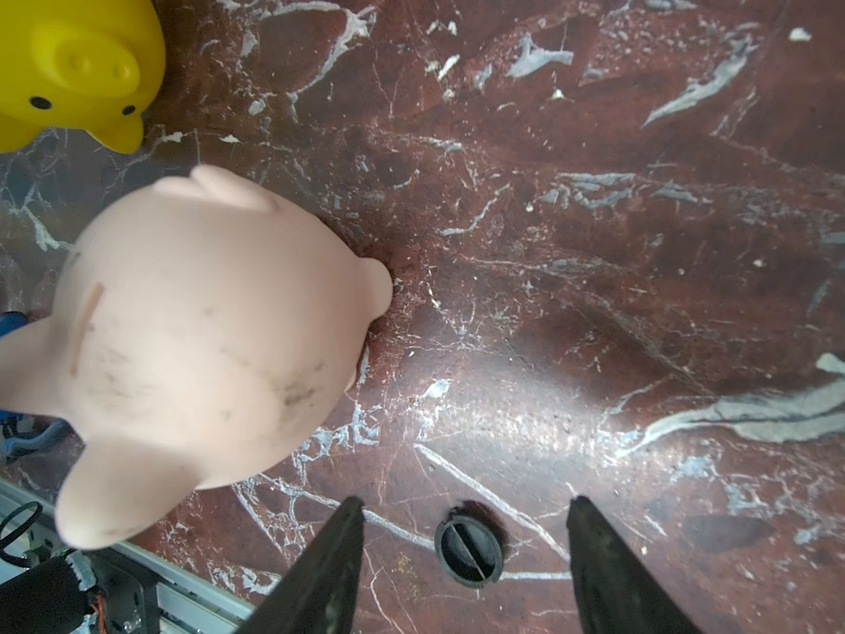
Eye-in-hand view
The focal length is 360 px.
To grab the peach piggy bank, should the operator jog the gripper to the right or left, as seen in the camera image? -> left
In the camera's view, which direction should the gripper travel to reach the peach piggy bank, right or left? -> left
